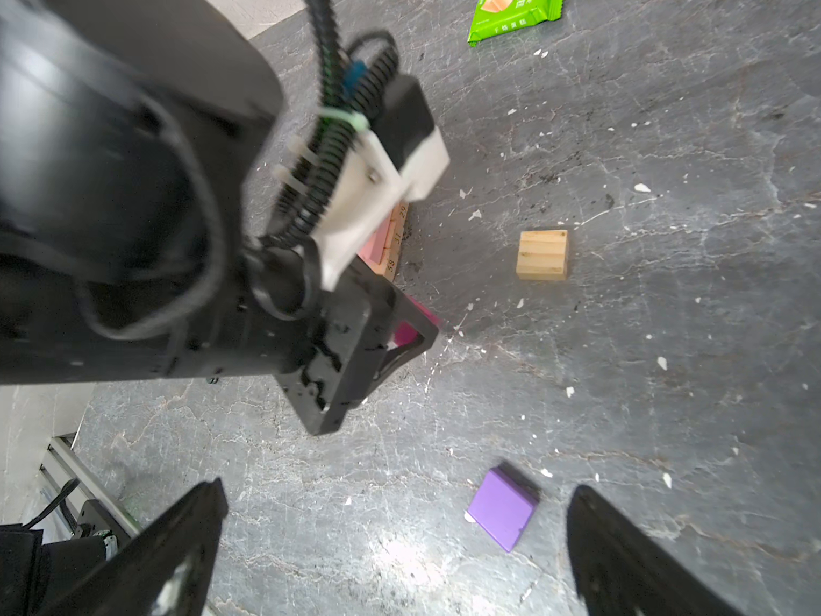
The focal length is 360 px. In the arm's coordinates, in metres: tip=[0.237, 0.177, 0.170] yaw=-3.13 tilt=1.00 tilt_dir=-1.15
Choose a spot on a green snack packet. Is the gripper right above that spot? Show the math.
Green snack packet: pixel (517, 4)
Where the gripper would land: (529, 476)
Error right in the picture ~ 0.049 m (measured in the arm's xy plane; from this camera angle, the point appears left of the landing spot)
Error up in the picture ~ 0.350 m
Picture right, in the arm's axes = (cos(yaw), sin(yaw)) = (cos(-3.13), sin(-3.13)) = (-1.000, -0.012)
Picture up, in the arm's axes = (-sin(yaw), cos(yaw)) = (0.012, -1.000)
Move = error right * picture right + error up * picture up = 0.049 * (-1.000, -0.012) + 0.350 * (0.012, -1.000) = (-0.045, -0.351) m
Target = tip + move = (0.237, 0.177) + (-0.045, -0.351) = (0.192, -0.174) m
Length of the move = sqrt((-0.045)**2 + (-0.351)**2) = 0.354 m
Lined up (within 0.02 m)? 0.354 >= 0.02, so no
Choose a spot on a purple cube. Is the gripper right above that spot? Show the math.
Purple cube: pixel (504, 510)
Where the gripper would land: (529, 476)
Error right in the picture ~ -0.013 m
Error up in the picture ~ -0.016 m
Picture right, in the arm's axes = (cos(yaw), sin(yaw)) = (cos(-3.13), sin(-3.13)) = (-1.000, -0.012)
Picture up, in the arm's axes = (-sin(yaw), cos(yaw)) = (0.012, -1.000)
Move = error right * picture right + error up * picture up = -0.013 * (-1.000, -0.012) + (-0.016) * (0.012, -1.000) = (0.013, 0.016) m
Target = tip + move = (0.237, 0.177) + (0.013, 0.016) = (0.250, 0.193) m
Length of the move = sqrt(0.013**2 + 0.016**2) = 0.021 m
Lined up (within 0.02 m)? 0.021 >= 0.02, so no
